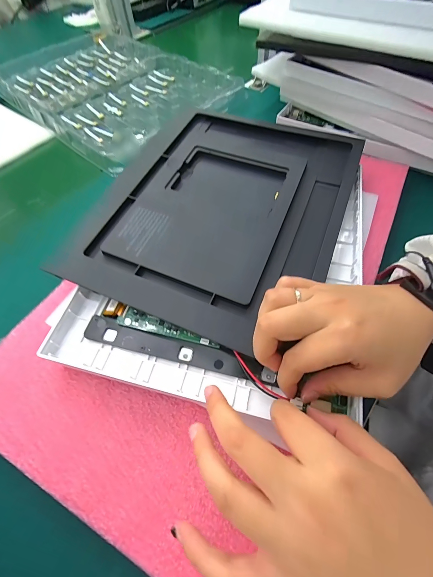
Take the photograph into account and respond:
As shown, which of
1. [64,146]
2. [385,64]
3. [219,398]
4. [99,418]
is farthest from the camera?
[64,146]

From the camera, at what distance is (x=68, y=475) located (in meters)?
0.21

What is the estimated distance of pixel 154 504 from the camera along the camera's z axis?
0.20 meters

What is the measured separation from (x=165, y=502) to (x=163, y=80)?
2.291 ft

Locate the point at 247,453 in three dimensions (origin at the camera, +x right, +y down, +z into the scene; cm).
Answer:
(1.6, 8.7, 14.8)

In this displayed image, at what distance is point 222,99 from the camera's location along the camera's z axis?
1.607ft

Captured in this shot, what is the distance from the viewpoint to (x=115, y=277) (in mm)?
253

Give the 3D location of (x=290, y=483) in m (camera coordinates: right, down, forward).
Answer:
(0.036, 0.095, 0.137)

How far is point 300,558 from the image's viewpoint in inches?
5.00

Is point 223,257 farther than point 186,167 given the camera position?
No

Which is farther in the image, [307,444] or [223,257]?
[223,257]

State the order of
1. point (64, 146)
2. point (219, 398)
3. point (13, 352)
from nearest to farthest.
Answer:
point (219, 398), point (13, 352), point (64, 146)

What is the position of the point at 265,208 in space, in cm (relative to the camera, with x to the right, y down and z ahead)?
(5.3, -8.6, 30.5)

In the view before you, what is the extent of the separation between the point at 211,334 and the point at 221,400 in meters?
0.06

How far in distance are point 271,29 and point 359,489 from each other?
462 mm

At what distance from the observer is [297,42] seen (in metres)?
0.35

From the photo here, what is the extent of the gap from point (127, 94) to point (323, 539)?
0.68 m

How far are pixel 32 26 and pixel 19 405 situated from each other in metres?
1.29

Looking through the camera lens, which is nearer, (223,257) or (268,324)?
(268,324)

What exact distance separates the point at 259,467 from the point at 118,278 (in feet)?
0.60

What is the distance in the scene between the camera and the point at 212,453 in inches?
6.35

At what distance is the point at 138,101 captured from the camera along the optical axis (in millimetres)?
534

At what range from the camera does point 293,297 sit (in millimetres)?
197
